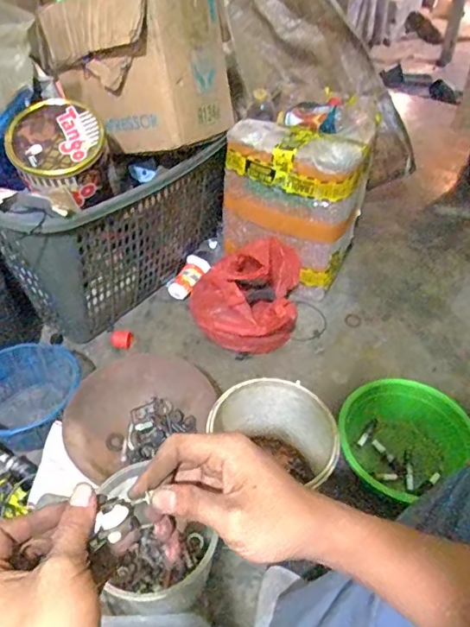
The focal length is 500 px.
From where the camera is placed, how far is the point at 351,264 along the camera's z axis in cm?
124.0

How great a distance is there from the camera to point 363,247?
4.194ft

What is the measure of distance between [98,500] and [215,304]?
2.255ft

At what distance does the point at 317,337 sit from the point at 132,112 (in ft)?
1.843

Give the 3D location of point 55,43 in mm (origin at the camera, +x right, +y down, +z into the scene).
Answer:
(-302, -455, 848)

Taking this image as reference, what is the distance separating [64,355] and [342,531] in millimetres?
711

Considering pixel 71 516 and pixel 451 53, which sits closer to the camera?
pixel 71 516

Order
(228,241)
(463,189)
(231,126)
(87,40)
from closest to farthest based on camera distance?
(87,40), (231,126), (228,241), (463,189)

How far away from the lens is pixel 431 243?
48.80 inches

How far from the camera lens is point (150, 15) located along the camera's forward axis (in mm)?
765

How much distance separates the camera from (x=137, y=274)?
100.8cm

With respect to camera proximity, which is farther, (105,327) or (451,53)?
(451,53)

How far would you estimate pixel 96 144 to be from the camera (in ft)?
2.474

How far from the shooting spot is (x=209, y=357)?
102.3 cm

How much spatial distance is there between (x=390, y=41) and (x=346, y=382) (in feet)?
5.978

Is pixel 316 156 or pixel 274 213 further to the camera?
pixel 274 213

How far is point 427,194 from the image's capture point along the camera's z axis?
1459 mm

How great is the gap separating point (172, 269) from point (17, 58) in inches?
20.49

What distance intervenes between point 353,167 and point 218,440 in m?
0.684

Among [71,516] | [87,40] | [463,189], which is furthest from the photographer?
[463,189]

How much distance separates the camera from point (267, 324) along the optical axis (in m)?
0.983

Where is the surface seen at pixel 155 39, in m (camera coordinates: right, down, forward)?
(-0.123, -0.427, 0.783)

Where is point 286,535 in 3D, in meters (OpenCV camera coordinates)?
(0.034, 0.148, 0.335)
